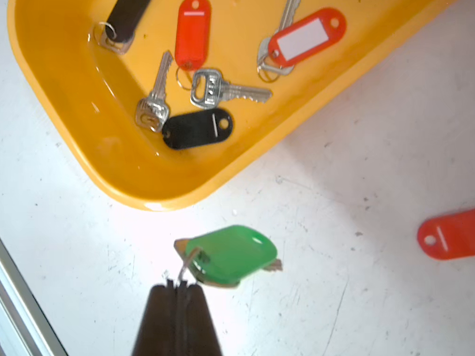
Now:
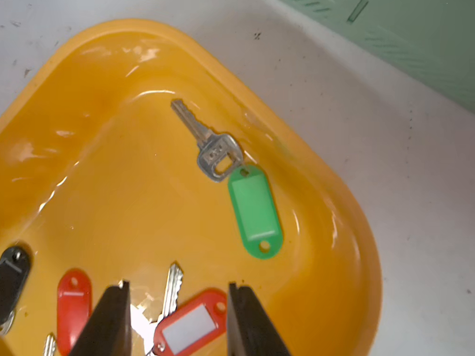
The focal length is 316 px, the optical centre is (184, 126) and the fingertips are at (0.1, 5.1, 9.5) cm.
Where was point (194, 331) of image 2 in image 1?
[306, 42]
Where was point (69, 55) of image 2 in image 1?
out of view
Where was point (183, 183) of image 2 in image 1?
out of view
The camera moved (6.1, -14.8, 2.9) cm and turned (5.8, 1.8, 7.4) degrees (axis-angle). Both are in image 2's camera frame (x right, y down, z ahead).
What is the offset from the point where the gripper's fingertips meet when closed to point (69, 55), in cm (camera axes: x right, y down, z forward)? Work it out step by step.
Match in image 1: out of view, so can't triangulate
Depth ≈ 15.2 cm
Right of the camera ≈ -5.5 cm
Down from the camera ≈ -3.2 cm
From the fingertips = (right, down, depth) − fingertips = (-5.5, -3.2, 15.2) − (0.1, 5.1, 9.5) = (-5.6, -8.3, 5.7) cm
Between the fingers? no
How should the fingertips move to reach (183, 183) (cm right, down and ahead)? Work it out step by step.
Match in image 1: out of view, so can't triangulate
Depth ≈ 19.1 cm
Right of the camera ≈ 0.0 cm
Down from the camera ≈ 3.2 cm
From the fingertips = (right, down, depth) − fingertips = (0.0, 3.2, 19.1) − (0.1, 5.1, 9.5) = (-0.1, -1.9, 9.6) cm
Between the fingers? no
